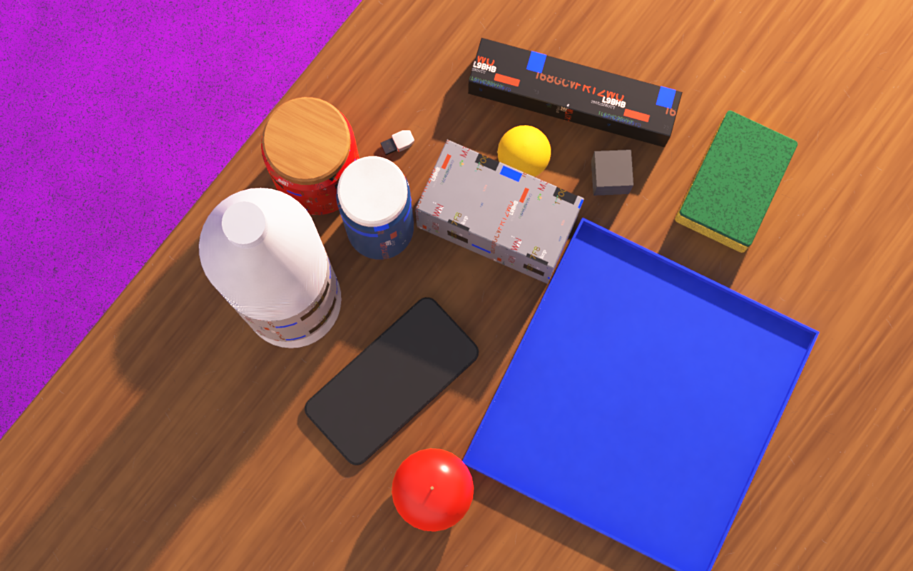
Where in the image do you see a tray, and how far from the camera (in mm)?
(641, 399), 1285 mm

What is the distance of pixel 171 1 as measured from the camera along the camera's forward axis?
205.8 centimetres

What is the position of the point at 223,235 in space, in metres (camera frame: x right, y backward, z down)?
(-0.165, -1.027, -0.036)

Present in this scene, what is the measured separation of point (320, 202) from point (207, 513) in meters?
0.29

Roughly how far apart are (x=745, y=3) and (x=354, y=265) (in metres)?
0.44

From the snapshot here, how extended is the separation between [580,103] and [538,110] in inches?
1.84

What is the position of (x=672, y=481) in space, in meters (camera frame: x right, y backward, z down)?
(0.190, -1.272, 0.171)

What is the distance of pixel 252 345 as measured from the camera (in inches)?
51.00

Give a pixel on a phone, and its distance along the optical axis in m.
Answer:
[391, 380], 1.282 m

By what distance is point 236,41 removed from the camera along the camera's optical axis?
6.720ft

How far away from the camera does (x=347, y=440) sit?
1.27m

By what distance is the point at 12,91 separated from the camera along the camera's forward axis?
2.03 meters

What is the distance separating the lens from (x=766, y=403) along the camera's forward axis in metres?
1.28

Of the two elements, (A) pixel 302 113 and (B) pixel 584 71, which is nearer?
(A) pixel 302 113

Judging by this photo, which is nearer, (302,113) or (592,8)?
(302,113)

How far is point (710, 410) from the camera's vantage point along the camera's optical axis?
4.212 ft

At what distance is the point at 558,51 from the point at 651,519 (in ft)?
1.43

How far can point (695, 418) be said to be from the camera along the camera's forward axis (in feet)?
4.21
